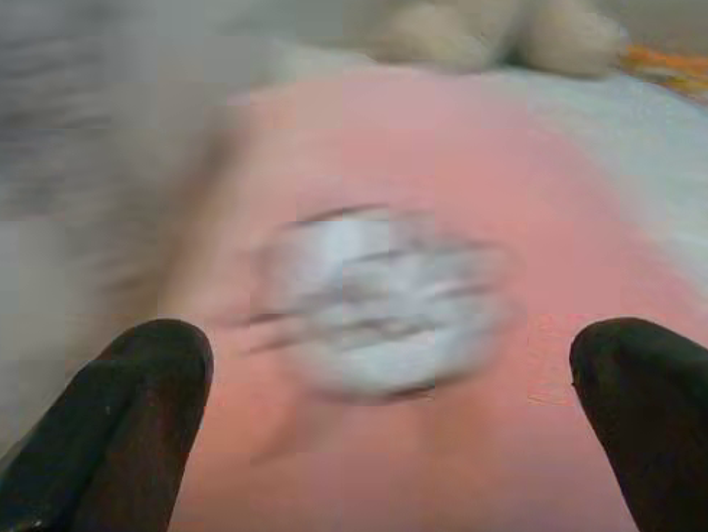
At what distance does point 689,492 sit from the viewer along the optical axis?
7.1 centimetres

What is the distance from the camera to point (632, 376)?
0.281 ft

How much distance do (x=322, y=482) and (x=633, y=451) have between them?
0.12m

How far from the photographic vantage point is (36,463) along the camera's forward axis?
5.9cm

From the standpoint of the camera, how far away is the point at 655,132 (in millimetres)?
917

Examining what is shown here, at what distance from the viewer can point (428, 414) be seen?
0.619ft

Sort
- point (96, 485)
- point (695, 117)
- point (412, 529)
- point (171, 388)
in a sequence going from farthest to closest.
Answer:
1. point (695, 117)
2. point (412, 529)
3. point (171, 388)
4. point (96, 485)

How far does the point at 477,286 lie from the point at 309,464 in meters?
0.09

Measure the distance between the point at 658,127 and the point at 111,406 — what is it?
1032 mm

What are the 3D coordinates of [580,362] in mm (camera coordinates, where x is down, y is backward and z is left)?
(17, -102, -40)

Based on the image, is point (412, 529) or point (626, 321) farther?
point (412, 529)

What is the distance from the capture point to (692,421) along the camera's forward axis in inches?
2.79

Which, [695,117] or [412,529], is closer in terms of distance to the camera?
[412,529]

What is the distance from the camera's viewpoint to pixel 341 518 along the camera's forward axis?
180mm

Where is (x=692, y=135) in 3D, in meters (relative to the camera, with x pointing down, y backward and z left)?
(-0.205, -0.926, -0.532)

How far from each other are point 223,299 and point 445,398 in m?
0.09

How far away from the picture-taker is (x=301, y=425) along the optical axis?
0.601ft
